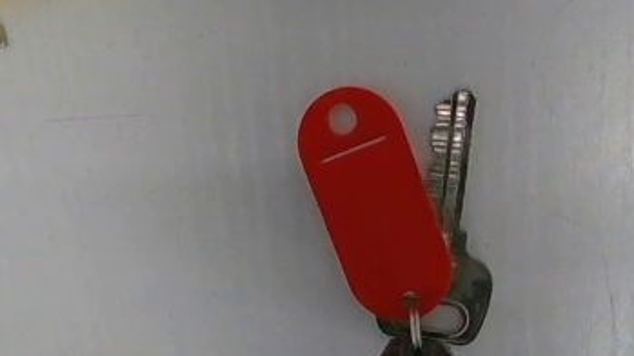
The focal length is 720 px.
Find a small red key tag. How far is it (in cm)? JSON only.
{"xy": [358, 160], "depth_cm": 13.4}
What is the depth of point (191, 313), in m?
0.159
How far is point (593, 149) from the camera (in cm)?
13.9
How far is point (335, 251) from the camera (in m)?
0.139
